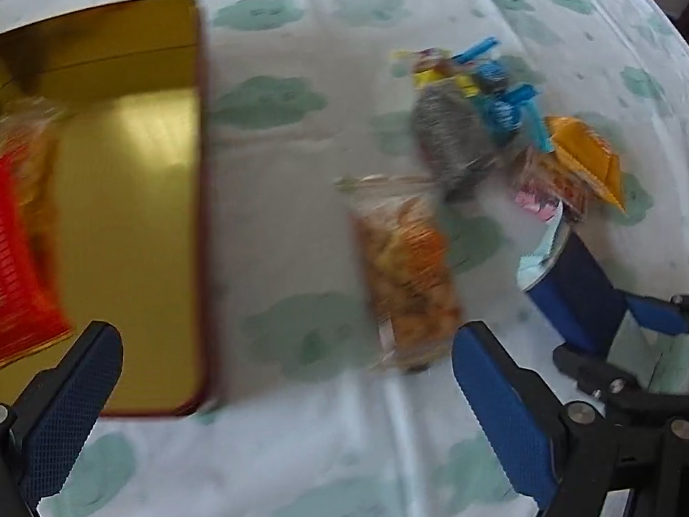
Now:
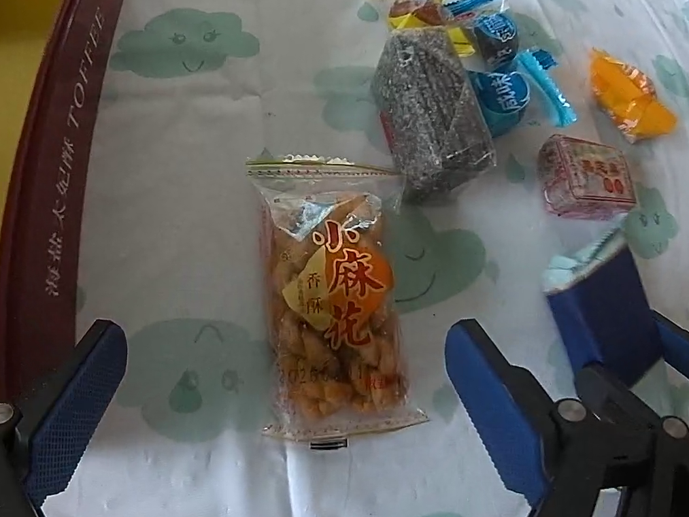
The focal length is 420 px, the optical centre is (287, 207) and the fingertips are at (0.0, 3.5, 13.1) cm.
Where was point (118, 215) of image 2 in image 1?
[245, 228]
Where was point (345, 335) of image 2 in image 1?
[420, 285]
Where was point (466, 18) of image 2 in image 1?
[469, 66]
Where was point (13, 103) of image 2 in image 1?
[130, 151]
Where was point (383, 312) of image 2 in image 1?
[442, 267]
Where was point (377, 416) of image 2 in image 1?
[448, 340]
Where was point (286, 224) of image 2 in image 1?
[368, 221]
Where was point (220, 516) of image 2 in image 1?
[345, 440]
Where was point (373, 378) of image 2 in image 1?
[442, 312]
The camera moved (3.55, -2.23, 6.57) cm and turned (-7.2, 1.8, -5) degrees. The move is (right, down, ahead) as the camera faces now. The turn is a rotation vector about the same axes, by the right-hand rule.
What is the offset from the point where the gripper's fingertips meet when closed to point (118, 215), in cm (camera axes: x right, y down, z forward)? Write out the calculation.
In image 1: (245, 228)
Lens distortion: too large to triangulate
Estimated depth ≈ 14.9 cm
Right of the camera ≈ -6.4 cm
Down from the camera ≈ 0.3 cm
From the fingertips = (right, down, depth) - fingertips = (-6.4, 0.3, 14.9) - (0.0, 3.5, 13.1) = (-6.4, -3.2, 1.8) cm
Would closing now pinch that exact spot? no
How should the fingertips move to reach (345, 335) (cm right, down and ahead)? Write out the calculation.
In image 1: (420, 285)
Lens distortion: small
Without the rotation = (420, 285) rotated by (7.2, -1.8, 5) degrees = (399, 241)
Parallax in y = 241 - 335 = -94 px
Pixels from centre = 241 - 207 = 34 px
Depth = (focal length * move down - pixels from centre * move ahead) / parallax = (420 * (-2.23) - 34 * 6.57) / (-94) = (-936.6 - 223.38) / (-94) = -1159.98 / (-94) = 12.3 cm
Right of the camera ≈ 1.8 cm
Down from the camera ≈ 3.9 cm
From the fingertips = (right, down, depth) - fingertips = (1.8, 3.9, 12.3) - (0.0, 3.5, 13.1) = (1.8, 0.4, -0.8) cm
Would closing now pinch that exact spot? yes
